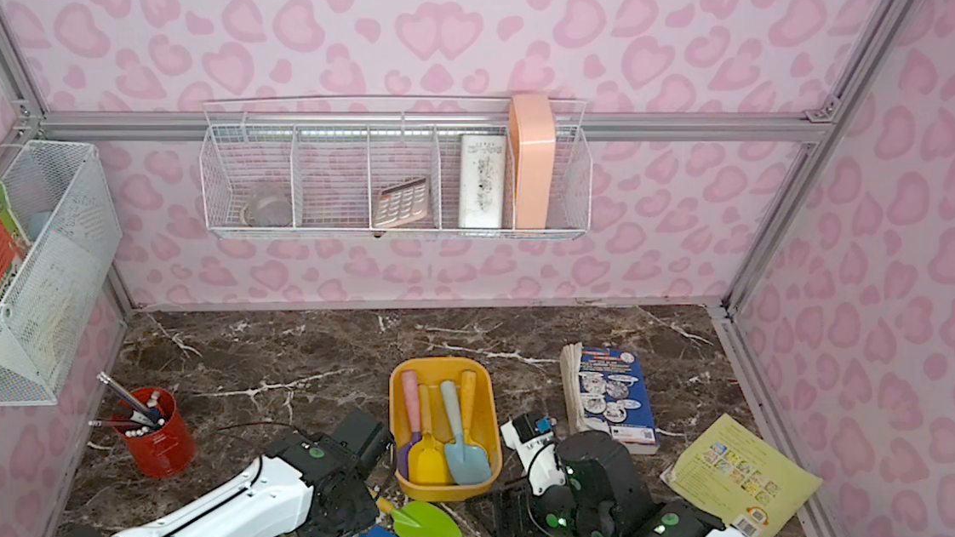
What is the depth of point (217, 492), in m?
0.551
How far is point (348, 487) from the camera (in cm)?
65.2
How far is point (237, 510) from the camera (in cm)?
53.6
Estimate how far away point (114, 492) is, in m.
0.990
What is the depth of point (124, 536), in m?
0.480
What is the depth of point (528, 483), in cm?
72.7
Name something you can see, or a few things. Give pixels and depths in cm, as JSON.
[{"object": "red pen cup", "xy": [147, 418], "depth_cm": 97.1}]
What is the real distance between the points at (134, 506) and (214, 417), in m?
0.189
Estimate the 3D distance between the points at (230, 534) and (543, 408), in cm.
68.9
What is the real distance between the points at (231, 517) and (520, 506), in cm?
33.1
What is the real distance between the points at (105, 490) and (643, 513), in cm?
78.6
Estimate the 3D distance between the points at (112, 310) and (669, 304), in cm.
108.7
